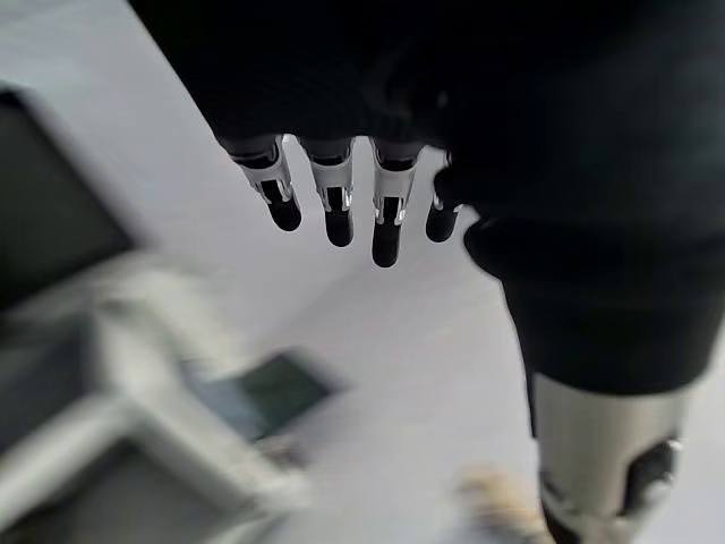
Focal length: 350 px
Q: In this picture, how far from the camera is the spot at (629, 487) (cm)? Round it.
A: The z-distance from the camera to the spot at (629, 487) is 11 cm.
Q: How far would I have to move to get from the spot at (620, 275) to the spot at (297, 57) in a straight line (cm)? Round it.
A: The segment joining the spot at (620, 275) and the spot at (297, 57) has a length of 7 cm.
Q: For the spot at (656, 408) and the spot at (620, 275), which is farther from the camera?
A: Given the spot at (656, 408) and the spot at (620, 275), the farther one from the lens is the spot at (656, 408).
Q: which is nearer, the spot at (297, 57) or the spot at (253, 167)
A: Between the spot at (297, 57) and the spot at (253, 167), the lens is nearest to the spot at (297, 57).
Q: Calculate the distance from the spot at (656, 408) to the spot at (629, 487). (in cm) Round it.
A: The distance from the spot at (656, 408) to the spot at (629, 487) is 5 cm.
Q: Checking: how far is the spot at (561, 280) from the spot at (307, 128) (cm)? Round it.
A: From the spot at (561, 280) to the spot at (307, 128) it is 6 cm.
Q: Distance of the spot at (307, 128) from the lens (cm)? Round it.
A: Along the camera's viewing axis, the spot at (307, 128) is 8 cm out.
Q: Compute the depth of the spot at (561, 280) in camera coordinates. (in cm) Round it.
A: In this image, the depth of the spot at (561, 280) is roughly 6 cm.
